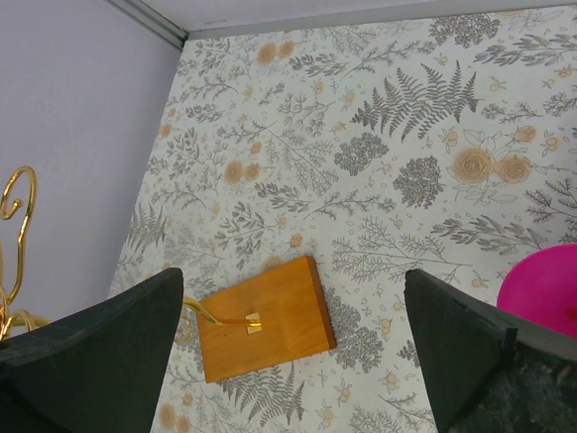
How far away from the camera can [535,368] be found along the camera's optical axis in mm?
67

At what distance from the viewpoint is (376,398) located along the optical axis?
429 millimetres

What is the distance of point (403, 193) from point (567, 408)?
41.7 cm

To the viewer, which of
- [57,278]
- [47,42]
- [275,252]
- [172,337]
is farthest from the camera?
[57,278]

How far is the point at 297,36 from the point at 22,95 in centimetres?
46.2

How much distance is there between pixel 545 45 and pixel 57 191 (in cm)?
77.3

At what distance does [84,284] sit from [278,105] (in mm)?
538

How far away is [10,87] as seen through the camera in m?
0.63

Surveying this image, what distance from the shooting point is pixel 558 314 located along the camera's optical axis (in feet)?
1.00

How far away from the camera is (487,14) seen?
1.466 ft

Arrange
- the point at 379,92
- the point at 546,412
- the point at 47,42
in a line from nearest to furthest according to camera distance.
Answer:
the point at 546,412, the point at 379,92, the point at 47,42

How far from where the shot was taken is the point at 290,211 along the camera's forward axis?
0.55m

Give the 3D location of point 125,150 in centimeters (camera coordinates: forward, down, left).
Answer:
(79.8, -13.5, 33.2)

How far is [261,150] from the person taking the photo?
61.0 cm

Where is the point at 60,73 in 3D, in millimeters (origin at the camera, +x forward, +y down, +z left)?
(683, -248, 396)

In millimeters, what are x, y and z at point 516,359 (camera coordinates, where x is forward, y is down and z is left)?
(73, 28, -44)

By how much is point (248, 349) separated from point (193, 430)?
0.18 meters

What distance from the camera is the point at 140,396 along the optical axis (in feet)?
0.35

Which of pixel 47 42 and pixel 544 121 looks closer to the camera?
pixel 544 121

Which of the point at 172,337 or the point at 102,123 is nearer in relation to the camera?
the point at 172,337

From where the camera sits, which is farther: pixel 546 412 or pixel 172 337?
pixel 172 337

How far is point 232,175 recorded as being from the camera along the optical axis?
24.97 inches

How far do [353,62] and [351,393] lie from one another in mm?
433
